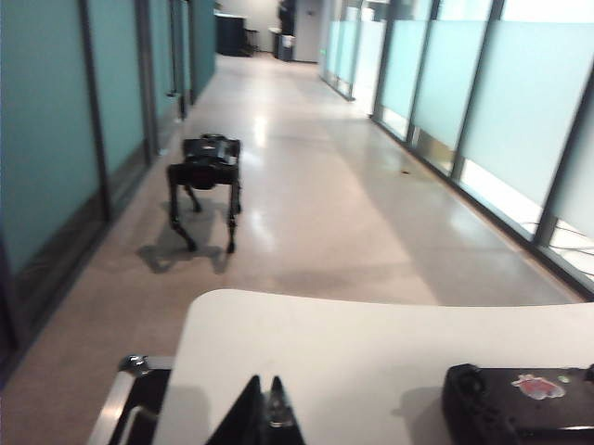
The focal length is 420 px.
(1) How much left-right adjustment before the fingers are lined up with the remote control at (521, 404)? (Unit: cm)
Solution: 22.3cm to the right
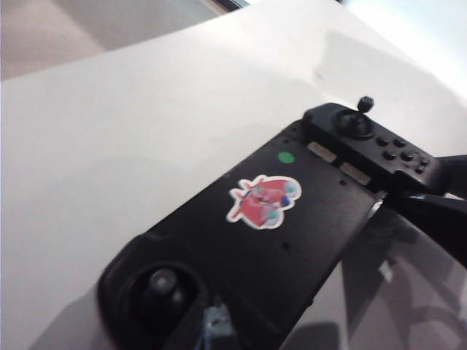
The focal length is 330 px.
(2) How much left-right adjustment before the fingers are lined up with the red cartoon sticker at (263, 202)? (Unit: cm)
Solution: 2.2cm to the right
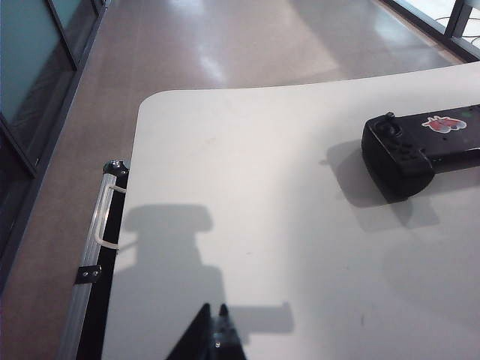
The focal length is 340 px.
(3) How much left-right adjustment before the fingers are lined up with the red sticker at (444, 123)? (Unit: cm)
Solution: 24.8cm to the right
